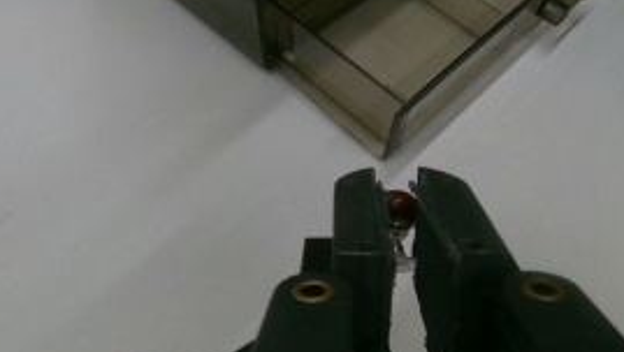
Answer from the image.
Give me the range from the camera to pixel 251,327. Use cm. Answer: approximately 15.7 cm
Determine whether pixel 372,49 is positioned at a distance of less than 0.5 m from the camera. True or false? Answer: true
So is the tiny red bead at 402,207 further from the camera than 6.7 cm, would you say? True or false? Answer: true
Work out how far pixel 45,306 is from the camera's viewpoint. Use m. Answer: approximately 0.161 m
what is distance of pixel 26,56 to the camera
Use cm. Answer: approximately 21.4 cm
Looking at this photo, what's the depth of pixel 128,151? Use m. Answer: approximately 0.191 m
